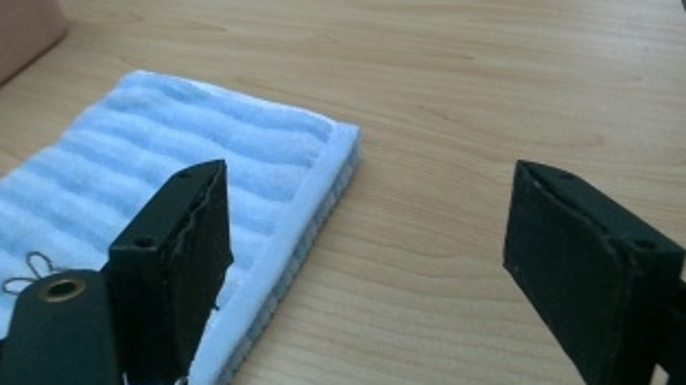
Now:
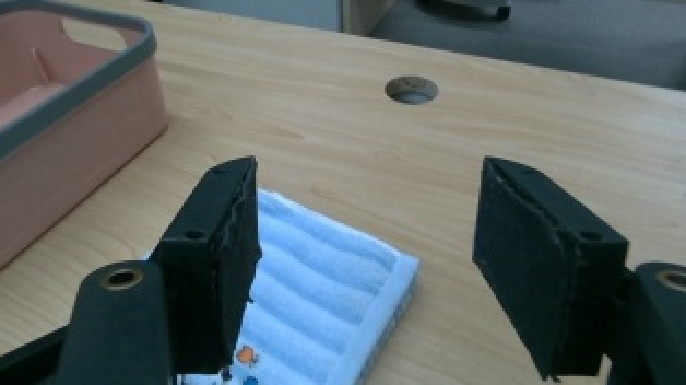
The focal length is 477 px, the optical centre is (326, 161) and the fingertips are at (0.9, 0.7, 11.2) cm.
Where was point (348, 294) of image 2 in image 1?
[277, 171]
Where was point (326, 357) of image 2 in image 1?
[253, 240]
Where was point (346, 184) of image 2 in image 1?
[276, 70]
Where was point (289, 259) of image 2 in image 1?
[207, 143]
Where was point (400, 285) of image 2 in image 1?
[338, 155]
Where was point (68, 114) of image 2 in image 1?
out of view
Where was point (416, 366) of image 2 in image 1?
[361, 244]
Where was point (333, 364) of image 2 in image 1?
[260, 246]
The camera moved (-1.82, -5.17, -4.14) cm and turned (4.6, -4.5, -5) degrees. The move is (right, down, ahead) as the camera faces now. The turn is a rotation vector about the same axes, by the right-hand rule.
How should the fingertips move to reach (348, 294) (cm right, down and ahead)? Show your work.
Same point in image 1: (277, 171)
Lens distortion: small
Without the rotation = (277, 171) rotated by (-4.6, 4.5, 5) degrees = (312, 207)
Parallax in y = 207 - 294 = -87 px
Pixels from centre = 207 - 161 = 46 px
Depth = (focal length * move down - pixels from centre * move ahead) / parallax = (477 * (-5.17) - 46 * (-4.14)) / (-87) = (-2466.09 - (-190.44)) / (-87) = -2275.65 / (-87) = 26.2 cm
Right of the camera = (x - centre x) * depth / focal length = (348 - 326) * 26.2 / 477 = 1.2 cm
Down from the camera = (y - centre y) * depth / focal length = (294 - 161) * 26.2 / 477 = 7.3 cm
From the fingertips = (right, down, depth) - fingertips = (1.2, 7.3, 26.2) - (0.9, 0.7, 11.2) = (0.3, 6.6, 15.0) cm
If I closed now, would that point be between the fingertips? no
